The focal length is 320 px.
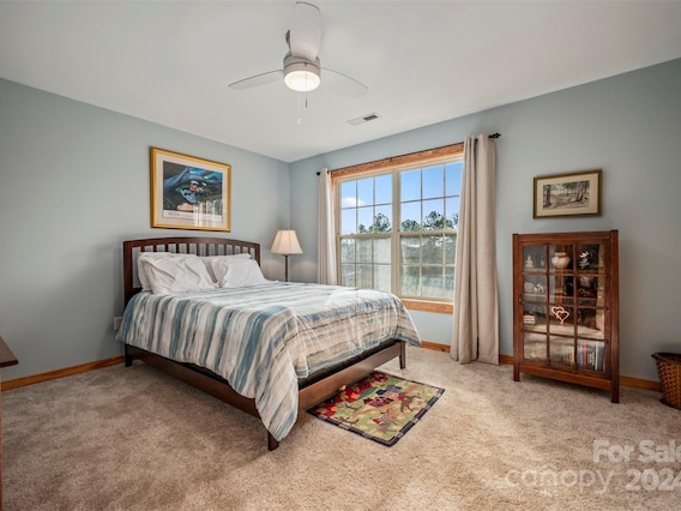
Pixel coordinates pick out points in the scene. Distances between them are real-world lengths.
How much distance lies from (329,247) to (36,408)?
3348 millimetres

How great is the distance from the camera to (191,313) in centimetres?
246

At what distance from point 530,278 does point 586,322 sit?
513mm

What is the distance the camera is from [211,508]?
4.71 ft

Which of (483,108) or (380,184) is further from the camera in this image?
(380,184)

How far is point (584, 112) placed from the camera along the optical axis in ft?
9.55

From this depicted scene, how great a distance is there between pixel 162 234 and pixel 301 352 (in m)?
2.65

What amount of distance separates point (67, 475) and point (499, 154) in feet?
13.6

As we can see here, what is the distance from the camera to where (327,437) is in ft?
6.55

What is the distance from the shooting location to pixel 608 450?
187 centimetres

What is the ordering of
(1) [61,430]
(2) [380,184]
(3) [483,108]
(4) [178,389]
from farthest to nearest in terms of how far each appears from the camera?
(2) [380,184]
(3) [483,108]
(4) [178,389]
(1) [61,430]

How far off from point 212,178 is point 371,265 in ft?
7.92

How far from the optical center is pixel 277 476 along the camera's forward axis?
164 cm

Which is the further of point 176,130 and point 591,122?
point 176,130

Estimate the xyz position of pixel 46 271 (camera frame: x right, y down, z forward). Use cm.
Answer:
(-271, 15, 287)

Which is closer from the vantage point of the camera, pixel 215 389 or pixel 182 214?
pixel 215 389

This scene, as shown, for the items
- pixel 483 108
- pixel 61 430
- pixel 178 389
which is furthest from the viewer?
pixel 483 108

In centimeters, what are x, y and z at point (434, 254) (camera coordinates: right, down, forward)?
(113, -1, 386)

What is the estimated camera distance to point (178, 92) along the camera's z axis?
2.95 meters

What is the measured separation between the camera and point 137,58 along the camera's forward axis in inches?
94.6

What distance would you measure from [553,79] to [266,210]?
3729 millimetres

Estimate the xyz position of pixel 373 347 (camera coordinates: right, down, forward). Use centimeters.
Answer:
(28, 79, 275)

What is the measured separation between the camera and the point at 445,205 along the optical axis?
3.79 m
